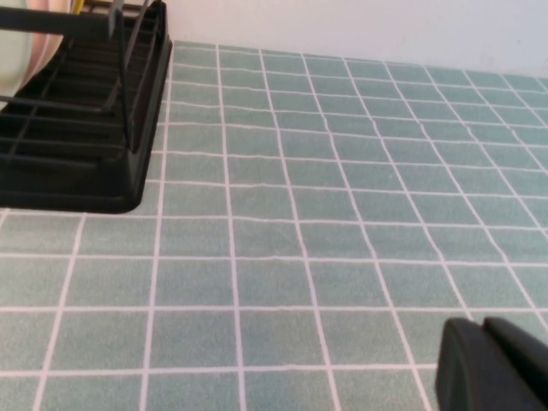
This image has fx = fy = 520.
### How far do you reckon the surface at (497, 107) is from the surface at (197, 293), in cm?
approximately 38.9 centimeters

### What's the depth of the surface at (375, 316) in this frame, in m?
approximately 0.302 meters

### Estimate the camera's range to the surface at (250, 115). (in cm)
approximately 44.1 centimeters

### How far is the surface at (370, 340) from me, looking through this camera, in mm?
approximately 289 millimeters

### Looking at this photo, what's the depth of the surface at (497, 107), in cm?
approximately 52.6 centimeters

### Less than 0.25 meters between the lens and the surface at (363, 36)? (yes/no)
no

